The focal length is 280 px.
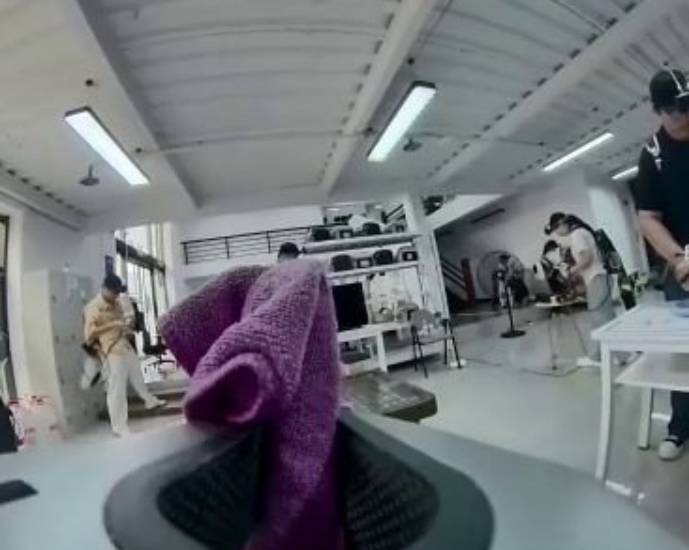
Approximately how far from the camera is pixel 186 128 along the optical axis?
2.307 metres

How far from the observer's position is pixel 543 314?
5.134 m

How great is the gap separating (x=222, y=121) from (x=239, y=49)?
2.828 ft

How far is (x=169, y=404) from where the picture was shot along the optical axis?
9.592 feet

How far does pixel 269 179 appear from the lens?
12.520 feet

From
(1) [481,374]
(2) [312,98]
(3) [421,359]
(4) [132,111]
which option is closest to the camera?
(4) [132,111]

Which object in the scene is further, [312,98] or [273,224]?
[273,224]

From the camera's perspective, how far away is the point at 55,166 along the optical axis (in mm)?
2040

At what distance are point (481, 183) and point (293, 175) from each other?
3.381 m

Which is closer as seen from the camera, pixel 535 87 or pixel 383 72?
pixel 383 72

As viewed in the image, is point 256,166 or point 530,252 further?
point 530,252

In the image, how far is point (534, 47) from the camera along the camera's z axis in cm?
193.2

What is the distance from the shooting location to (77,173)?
7.684 feet

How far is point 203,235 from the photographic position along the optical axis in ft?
15.679

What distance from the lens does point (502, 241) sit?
16.396 ft

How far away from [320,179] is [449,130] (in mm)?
1960

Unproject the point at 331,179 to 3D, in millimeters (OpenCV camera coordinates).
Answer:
(-170, -1348, 3881)

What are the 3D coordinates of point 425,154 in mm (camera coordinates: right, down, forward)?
(1202, -1743, 3949)

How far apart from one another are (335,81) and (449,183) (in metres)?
3.212

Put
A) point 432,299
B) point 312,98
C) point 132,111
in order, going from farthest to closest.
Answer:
point 432,299 > point 312,98 > point 132,111

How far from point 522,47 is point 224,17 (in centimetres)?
245.5

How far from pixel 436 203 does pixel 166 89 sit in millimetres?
4723

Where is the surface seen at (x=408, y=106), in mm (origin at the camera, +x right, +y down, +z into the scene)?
(549, -1381, 2134)
